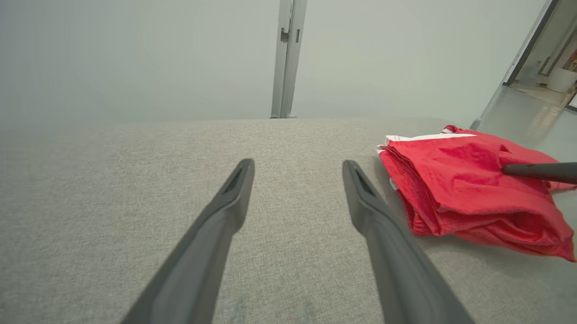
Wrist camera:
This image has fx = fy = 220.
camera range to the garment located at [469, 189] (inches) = 8.4
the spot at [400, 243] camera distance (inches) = 2.7
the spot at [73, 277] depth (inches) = 5.9
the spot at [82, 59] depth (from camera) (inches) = 19.9
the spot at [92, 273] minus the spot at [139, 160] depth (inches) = -4.3
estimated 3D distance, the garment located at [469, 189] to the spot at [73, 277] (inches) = 13.6
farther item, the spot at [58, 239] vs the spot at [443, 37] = spot at [443, 37]
